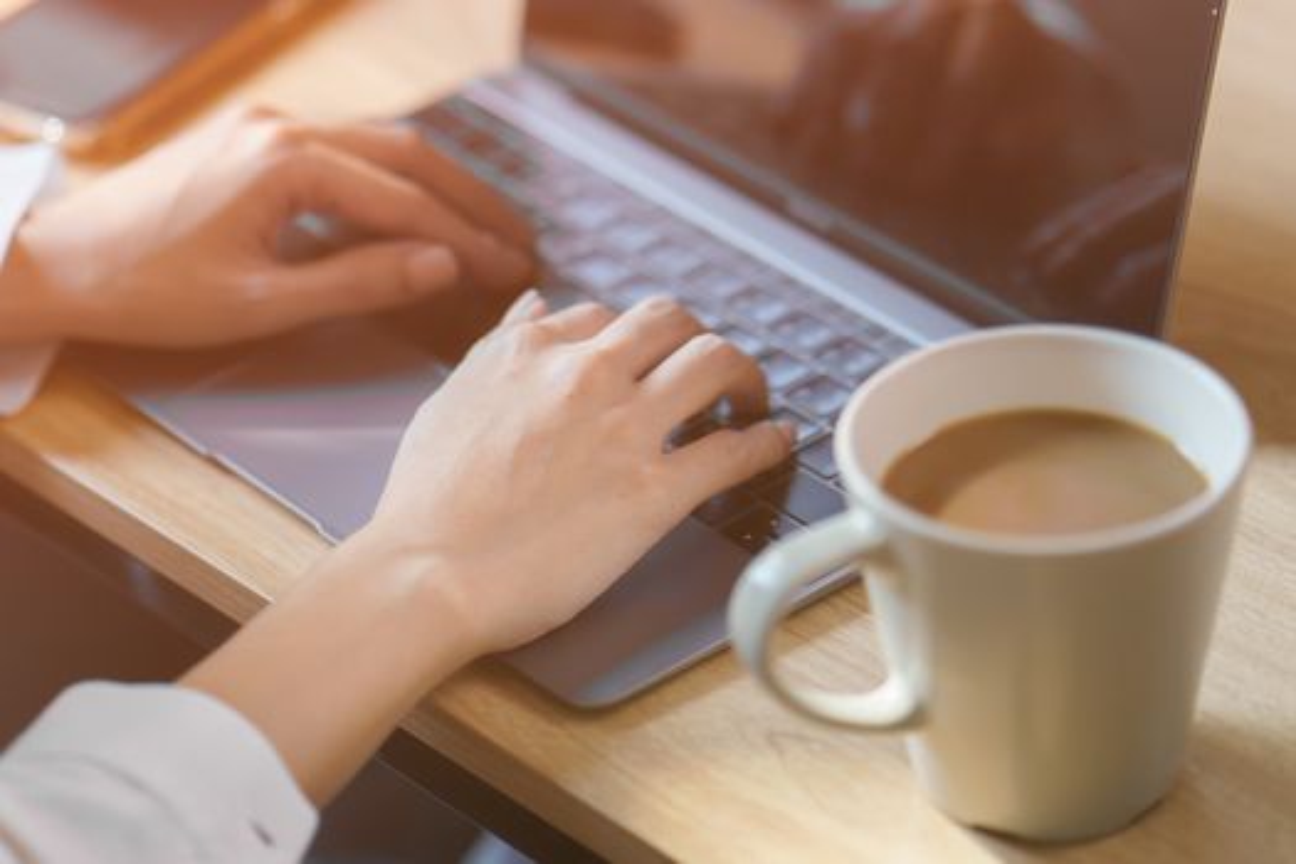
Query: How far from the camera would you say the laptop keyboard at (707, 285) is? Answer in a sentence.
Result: The range from the camera to the laptop keyboard at (707, 285) is 90.8 cm.
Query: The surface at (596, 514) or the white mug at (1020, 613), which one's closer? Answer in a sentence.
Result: Of the surface at (596, 514) and the white mug at (1020, 613), the one nearer the lens is the white mug at (1020, 613).
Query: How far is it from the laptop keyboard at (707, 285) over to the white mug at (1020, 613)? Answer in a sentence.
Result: distance from the laptop keyboard at (707, 285) to the white mug at (1020, 613) is roughly 25.9 cm
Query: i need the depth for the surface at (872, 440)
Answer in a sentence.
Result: The scene depth at the surface at (872, 440) is 70.5 cm.
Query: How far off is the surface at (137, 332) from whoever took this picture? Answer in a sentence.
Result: The distance from the camera to the surface at (137, 332) comes out to 88.3 cm.
